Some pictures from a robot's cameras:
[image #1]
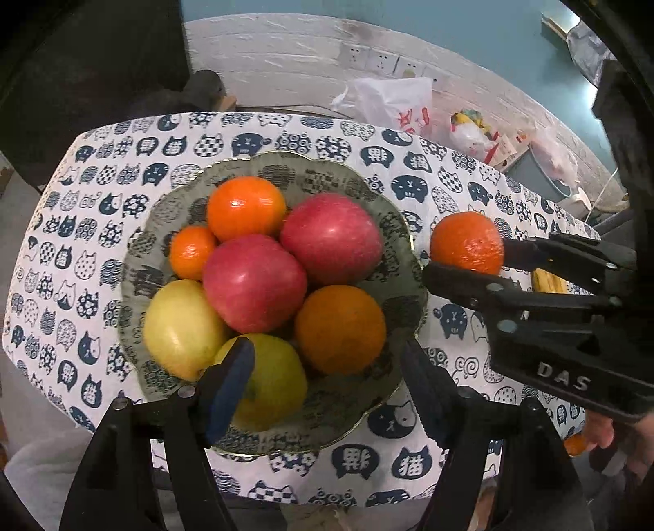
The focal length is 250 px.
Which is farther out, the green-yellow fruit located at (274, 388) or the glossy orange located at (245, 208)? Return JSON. {"value": "glossy orange"}
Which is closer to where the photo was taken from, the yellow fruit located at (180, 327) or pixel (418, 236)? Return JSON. {"value": "yellow fruit located at (180, 327)"}
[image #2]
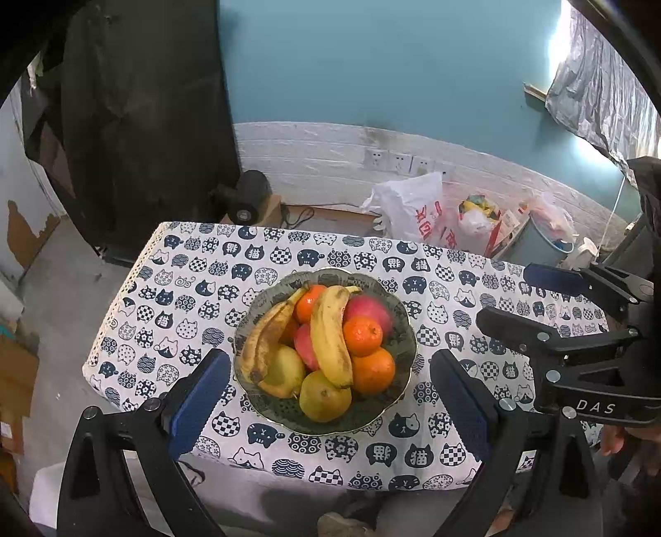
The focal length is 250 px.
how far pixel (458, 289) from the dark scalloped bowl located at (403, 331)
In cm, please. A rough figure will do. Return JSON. {"value_cm": 17}
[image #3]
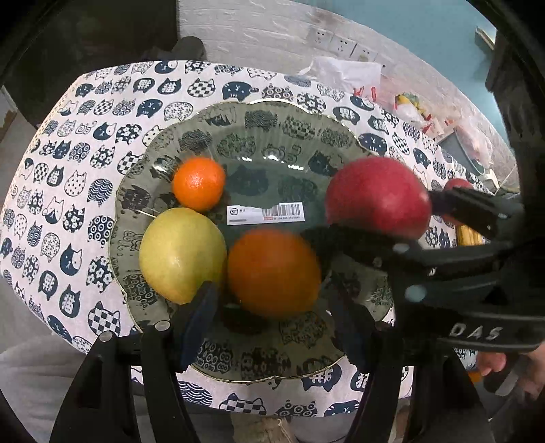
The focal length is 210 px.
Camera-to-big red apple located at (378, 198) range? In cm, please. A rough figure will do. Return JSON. {"value_cm": 10}
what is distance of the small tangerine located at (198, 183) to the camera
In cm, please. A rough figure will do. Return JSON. {"value_cm": 16}
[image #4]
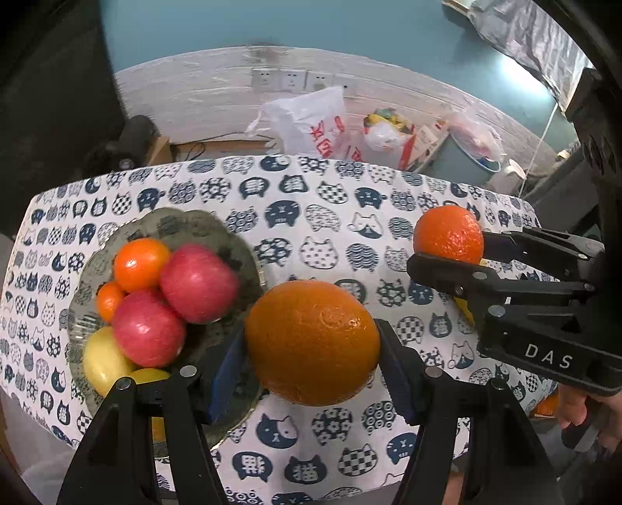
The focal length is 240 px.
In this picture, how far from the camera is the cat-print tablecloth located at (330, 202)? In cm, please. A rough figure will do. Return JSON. {"value_cm": 29}
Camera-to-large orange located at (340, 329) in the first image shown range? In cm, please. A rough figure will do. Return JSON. {"value_cm": 15}
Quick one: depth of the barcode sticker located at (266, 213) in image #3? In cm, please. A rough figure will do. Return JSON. {"value_cm": 20}
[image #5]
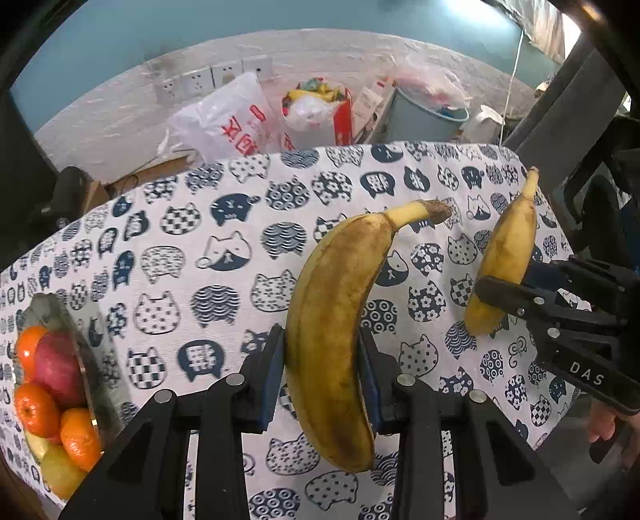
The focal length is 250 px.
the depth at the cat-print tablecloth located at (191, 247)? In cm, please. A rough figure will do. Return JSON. {"value_cm": 20}
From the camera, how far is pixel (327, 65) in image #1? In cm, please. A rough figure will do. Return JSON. {"value_cm": 57}
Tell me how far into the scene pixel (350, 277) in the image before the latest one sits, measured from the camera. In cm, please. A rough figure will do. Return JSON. {"value_cm": 25}
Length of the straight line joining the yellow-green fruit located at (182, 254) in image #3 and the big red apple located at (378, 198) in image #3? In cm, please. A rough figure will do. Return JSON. {"value_cm": 12}
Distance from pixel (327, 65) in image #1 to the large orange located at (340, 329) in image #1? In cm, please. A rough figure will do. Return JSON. {"value_cm": 79}
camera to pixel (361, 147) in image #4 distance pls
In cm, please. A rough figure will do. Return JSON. {"value_cm": 65}
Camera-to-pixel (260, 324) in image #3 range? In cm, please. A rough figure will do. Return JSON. {"value_cm": 17}
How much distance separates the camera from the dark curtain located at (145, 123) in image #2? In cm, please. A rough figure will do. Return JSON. {"value_cm": 40}
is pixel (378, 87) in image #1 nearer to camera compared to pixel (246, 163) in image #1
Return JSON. {"value": false}
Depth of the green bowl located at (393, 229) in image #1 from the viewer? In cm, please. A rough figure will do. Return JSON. {"value_cm": 19}
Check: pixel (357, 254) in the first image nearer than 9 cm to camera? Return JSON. {"value": false}
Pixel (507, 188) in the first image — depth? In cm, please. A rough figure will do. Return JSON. {"value_cm": 28}
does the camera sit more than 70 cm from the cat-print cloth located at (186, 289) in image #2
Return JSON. {"value": false}
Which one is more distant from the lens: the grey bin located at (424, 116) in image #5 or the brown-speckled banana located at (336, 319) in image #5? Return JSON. {"value": "grey bin"}
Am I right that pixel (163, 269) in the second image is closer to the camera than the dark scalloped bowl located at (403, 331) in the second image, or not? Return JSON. {"value": false}
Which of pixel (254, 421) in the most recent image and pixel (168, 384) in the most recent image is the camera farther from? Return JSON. {"value": "pixel (168, 384) in the most recent image"}
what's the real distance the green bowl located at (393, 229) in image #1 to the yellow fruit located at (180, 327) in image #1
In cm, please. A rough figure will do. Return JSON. {"value_cm": 17}
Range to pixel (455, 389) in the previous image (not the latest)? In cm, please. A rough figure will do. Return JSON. {"value_cm": 6}
